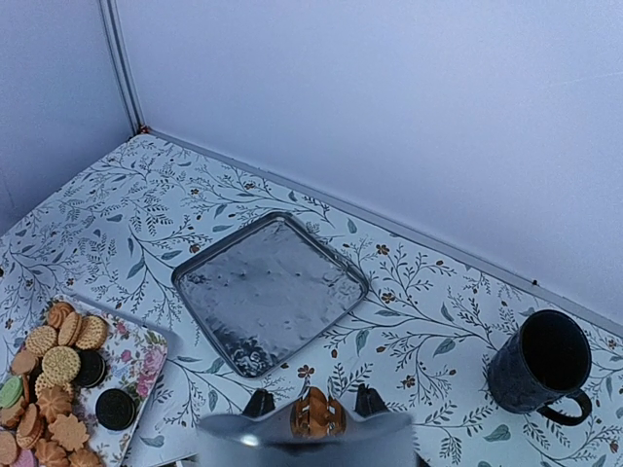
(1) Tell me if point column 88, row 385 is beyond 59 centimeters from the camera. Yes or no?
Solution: no
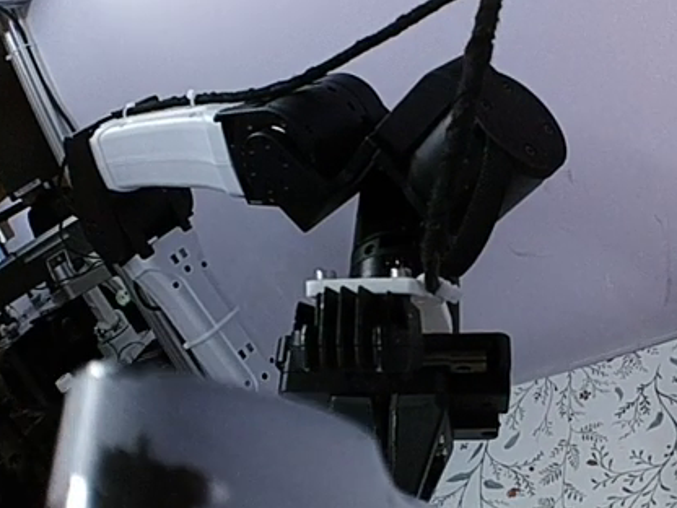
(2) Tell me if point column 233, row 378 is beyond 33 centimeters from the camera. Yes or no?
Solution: yes
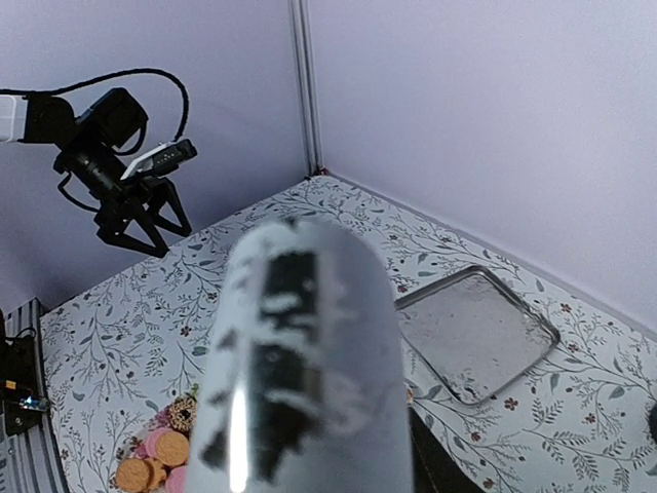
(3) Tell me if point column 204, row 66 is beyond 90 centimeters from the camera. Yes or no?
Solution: no
